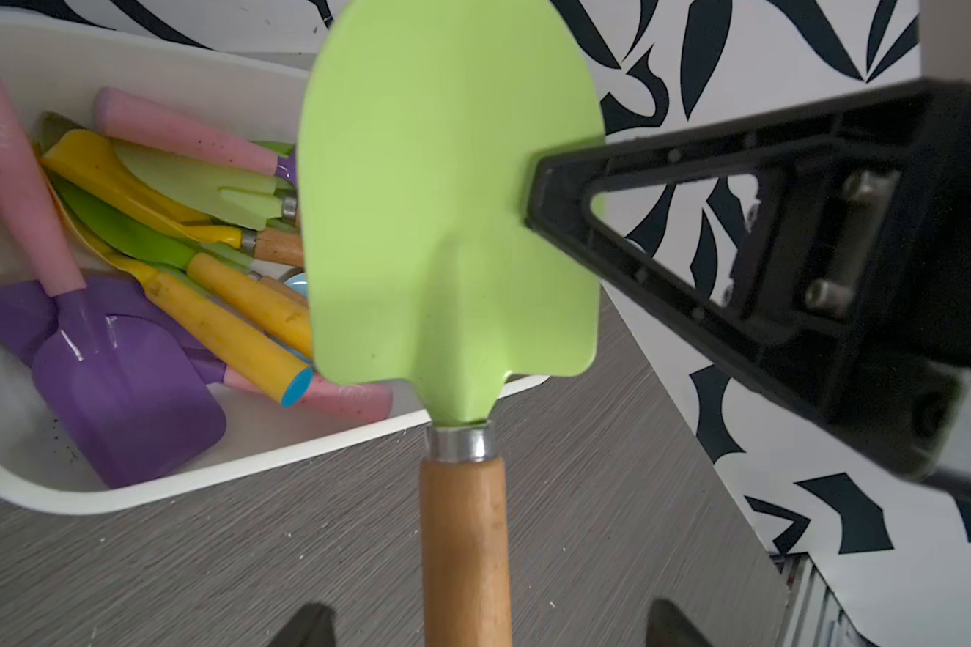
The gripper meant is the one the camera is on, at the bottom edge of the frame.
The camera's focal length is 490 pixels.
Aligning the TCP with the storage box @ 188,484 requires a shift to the left.
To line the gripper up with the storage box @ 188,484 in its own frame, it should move 0.130 metres left and 0.059 metres down.
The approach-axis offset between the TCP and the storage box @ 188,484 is 0.109 metres.
